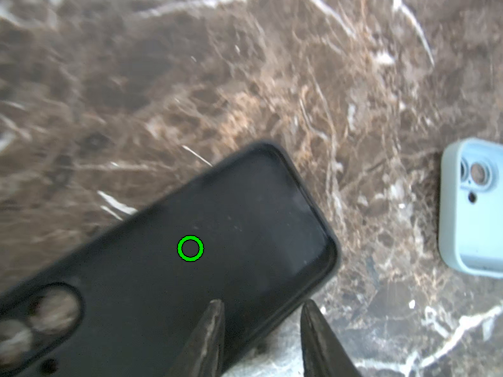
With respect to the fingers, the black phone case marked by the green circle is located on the left.
